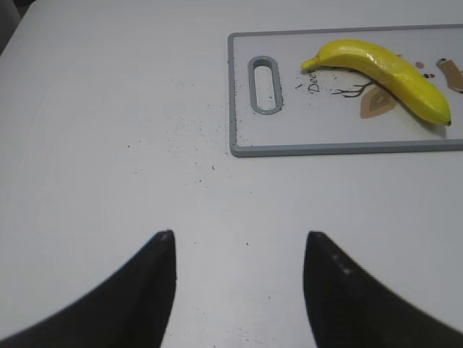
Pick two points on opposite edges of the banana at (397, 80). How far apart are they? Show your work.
True span ~ 16.2 cm
Opposite edges: (321, 49), (446, 101)
Span in the image = sqrt((446 - 321)**2 + (101 - 49)**2) = 135 px
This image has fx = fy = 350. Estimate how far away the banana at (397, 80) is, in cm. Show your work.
Distance from the camera = focal length * true span / span in the image = 350 * 16.2 / 135 = 42.0 cm
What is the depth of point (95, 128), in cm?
45.2
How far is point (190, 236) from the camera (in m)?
0.36
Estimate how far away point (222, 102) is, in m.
0.47
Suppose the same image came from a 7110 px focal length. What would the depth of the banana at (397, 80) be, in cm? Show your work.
Distance from the camera = focal length * true span / span in the image = 7110 * 16.2 / 135 = 853.2 cm
